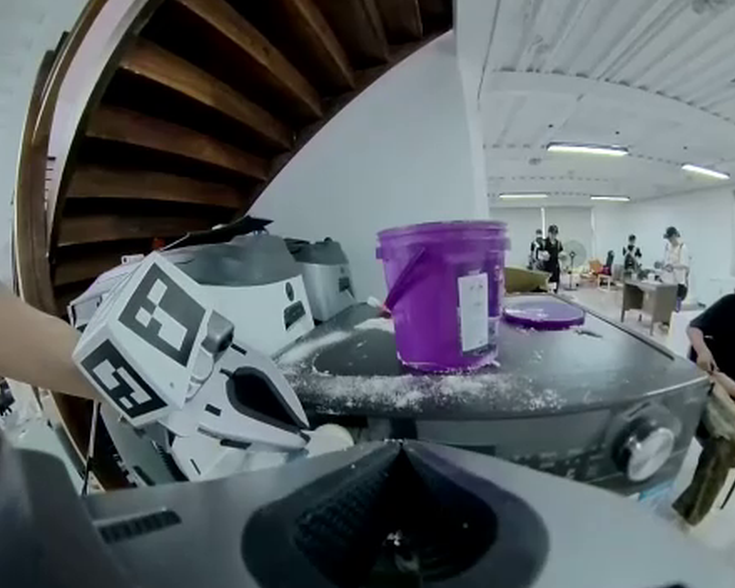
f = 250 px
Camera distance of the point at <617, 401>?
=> 14.9 centimeters
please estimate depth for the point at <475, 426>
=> 18.4 centimeters
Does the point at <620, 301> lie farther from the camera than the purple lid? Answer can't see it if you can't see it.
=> yep
